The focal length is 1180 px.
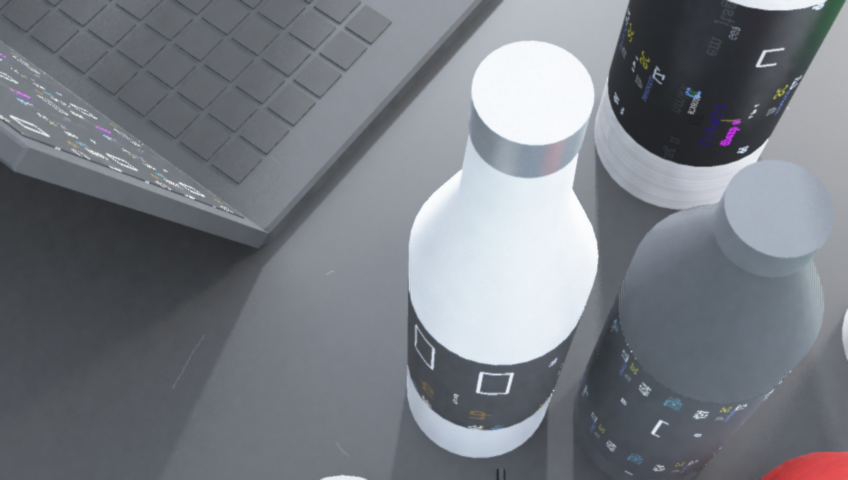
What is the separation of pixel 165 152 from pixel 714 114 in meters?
0.241

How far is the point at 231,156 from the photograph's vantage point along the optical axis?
1.734 feet

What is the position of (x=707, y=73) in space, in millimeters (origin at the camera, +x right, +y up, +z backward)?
(106, 62, -440)

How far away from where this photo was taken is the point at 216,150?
53.0cm

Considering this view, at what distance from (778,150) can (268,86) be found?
240mm

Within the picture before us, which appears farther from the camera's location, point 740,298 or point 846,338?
point 846,338

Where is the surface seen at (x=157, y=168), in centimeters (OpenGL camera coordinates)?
(-10.7, 2.9, -47.1)

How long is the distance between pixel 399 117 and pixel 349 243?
0.228 feet

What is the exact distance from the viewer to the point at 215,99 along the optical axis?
1.780 feet

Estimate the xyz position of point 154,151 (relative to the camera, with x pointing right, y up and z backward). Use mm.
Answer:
(-122, 40, -530)

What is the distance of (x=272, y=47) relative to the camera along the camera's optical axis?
0.555 meters

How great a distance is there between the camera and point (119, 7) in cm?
56.4

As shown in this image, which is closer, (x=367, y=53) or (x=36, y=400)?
(x=36, y=400)

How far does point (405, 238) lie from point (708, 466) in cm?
16.3

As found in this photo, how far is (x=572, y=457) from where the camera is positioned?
1.592 feet

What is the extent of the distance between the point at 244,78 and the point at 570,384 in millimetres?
205

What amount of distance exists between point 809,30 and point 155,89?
290 millimetres

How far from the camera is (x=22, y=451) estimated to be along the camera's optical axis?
48.2 centimetres

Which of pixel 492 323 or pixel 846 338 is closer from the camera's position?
pixel 492 323

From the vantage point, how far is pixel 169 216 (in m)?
0.425

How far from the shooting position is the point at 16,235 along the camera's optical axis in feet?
1.720

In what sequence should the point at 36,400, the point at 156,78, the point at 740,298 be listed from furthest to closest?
the point at 156,78 > the point at 36,400 > the point at 740,298

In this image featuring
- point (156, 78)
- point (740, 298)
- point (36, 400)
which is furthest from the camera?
point (156, 78)
